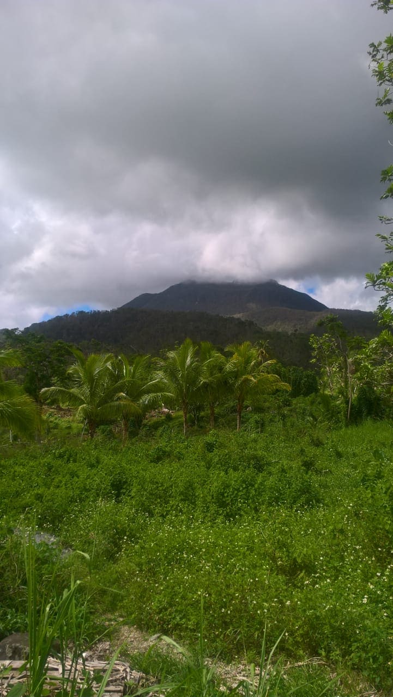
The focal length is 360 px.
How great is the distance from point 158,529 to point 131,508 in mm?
1082

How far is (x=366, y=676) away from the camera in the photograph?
2.60 m

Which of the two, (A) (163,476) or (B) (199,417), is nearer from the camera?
(A) (163,476)

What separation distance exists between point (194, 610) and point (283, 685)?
120 cm

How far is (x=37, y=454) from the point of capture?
10.6 metres

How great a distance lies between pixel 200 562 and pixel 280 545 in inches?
38.7

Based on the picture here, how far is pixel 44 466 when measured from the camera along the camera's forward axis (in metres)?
8.62

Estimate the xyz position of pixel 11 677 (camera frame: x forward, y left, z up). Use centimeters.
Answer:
(185, 95, -169)

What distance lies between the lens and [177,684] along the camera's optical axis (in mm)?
1188

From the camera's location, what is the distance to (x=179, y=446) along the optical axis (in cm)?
1056

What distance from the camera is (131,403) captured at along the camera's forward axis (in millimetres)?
13156

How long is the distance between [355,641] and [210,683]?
5.93ft

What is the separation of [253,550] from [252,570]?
0.59 meters

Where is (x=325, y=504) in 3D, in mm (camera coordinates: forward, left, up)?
(6066, -2176, -2631)

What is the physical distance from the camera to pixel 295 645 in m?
2.89

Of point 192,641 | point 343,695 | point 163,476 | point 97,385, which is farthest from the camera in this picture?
point 97,385

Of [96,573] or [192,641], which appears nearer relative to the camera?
[192,641]

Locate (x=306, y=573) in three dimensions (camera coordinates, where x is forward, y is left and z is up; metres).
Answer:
(3.92, -1.20, -2.45)

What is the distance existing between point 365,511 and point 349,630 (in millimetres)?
1718

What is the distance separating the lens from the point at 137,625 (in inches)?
134

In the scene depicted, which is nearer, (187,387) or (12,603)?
(12,603)

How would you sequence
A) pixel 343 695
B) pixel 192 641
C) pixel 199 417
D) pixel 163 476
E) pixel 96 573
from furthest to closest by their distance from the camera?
pixel 199 417, pixel 163 476, pixel 96 573, pixel 192 641, pixel 343 695

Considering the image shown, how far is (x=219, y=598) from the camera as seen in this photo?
3365 mm
